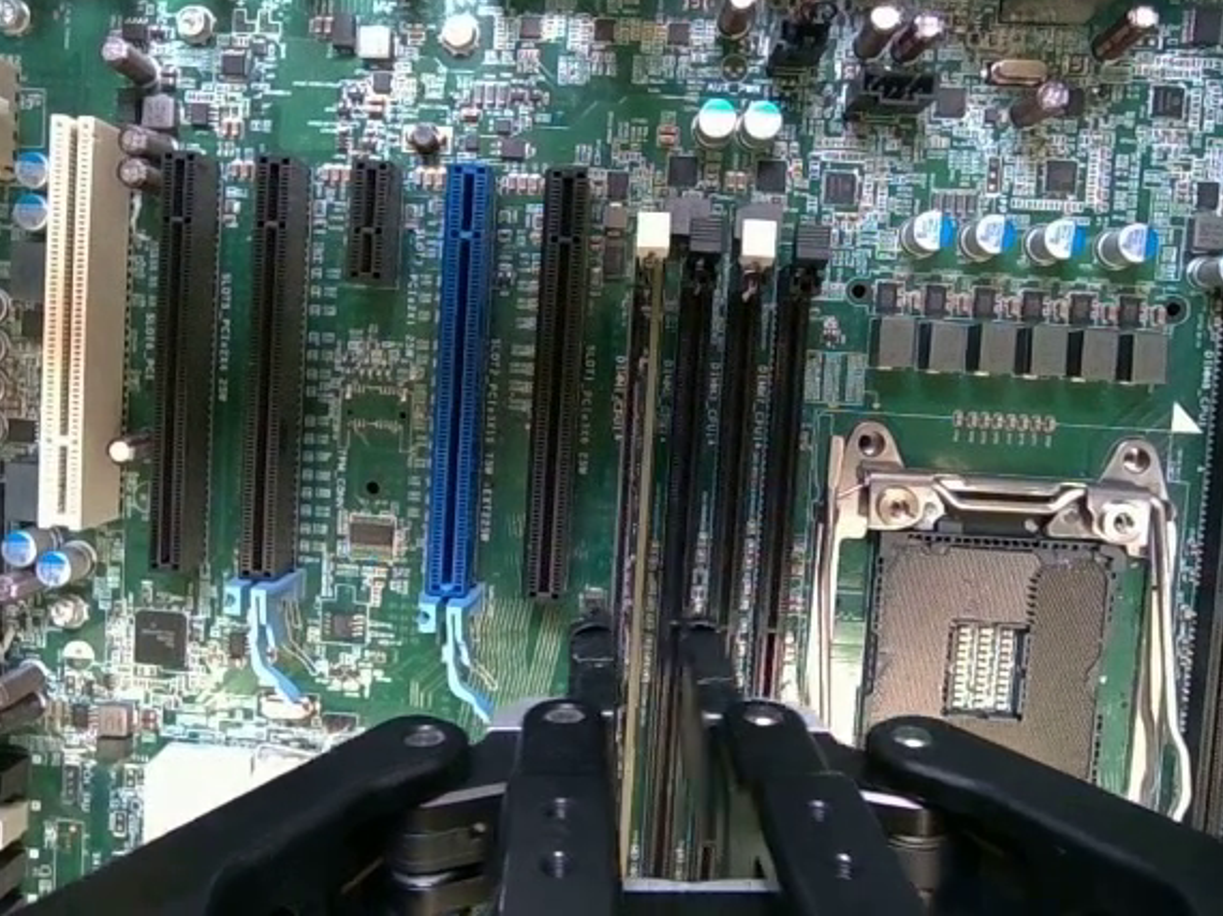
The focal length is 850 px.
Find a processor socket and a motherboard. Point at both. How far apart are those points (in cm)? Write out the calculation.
Processor socket: at (988, 638), depth ≈ 18.1 cm
Motherboard: at (398, 485), depth ≈ 18.7 cm
Gap across the image ≈ 13.2 cm
Depth gap = 18.7 - 18.1 = 0.6 cm
Total distance = √(gap across the image² + depth gap²) = √(13.2² + 0.6²) = 13.2 cm
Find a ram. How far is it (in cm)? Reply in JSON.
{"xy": [640, 485], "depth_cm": 18.2}
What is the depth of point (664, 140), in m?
0.181
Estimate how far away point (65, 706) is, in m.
0.193
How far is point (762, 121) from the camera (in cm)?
17.1
